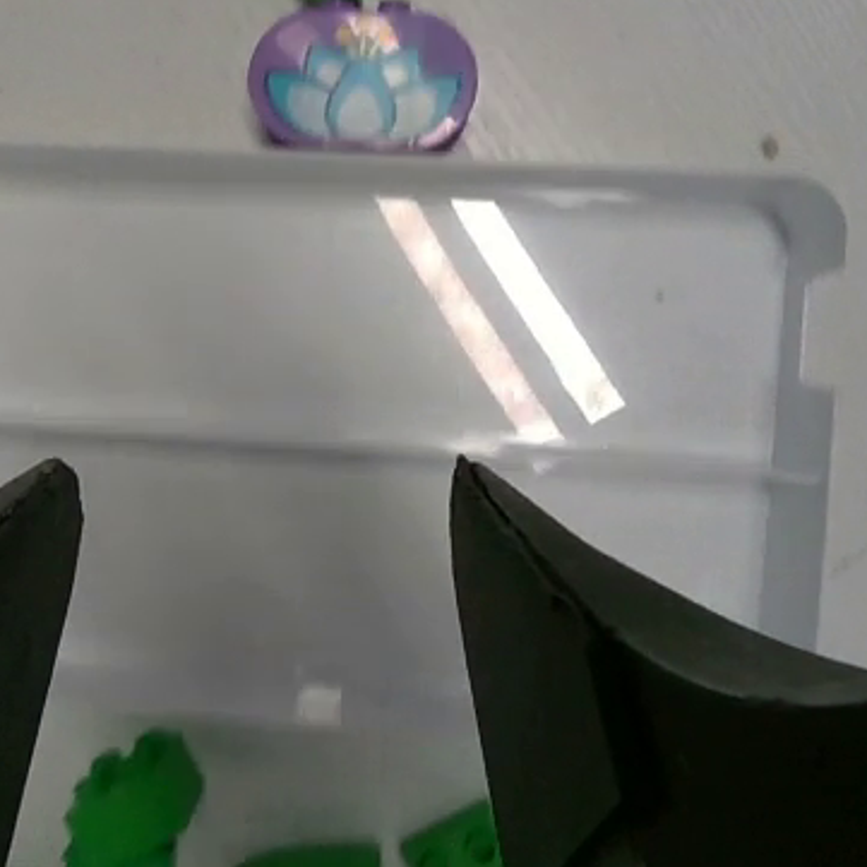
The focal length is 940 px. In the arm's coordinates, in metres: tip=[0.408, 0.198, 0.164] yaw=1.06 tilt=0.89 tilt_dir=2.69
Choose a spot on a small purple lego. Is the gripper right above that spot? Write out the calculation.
Small purple lego: pixel (347, 75)
Where the gripper would land: (315, 431)
Offset right in the image: about 0.010 m
Offset up in the image: about 0.099 m
Image right, in the arm's axes = (cos(yaw), sin(yaw)) = (cos(1.06), sin(1.06)) = (0.489, 0.872)
Image up, in the arm's axes = (-sin(yaw), cos(yaw)) = (-0.872, 0.489)
Move = offset right * image right + offset up * image up = 0.010 * (0.489, 0.872) + 0.099 * (-0.872, 0.489) = (-0.081, 0.057) m
Target = tip + move = (0.408, 0.198) + (-0.081, 0.057) = (0.327, 0.255) m
Distance to move = sqrt((-0.081)^2 + 0.057^2) = 0.099 m
Lined up (within 0.02 m)? 0.099 >= 0.02, so no
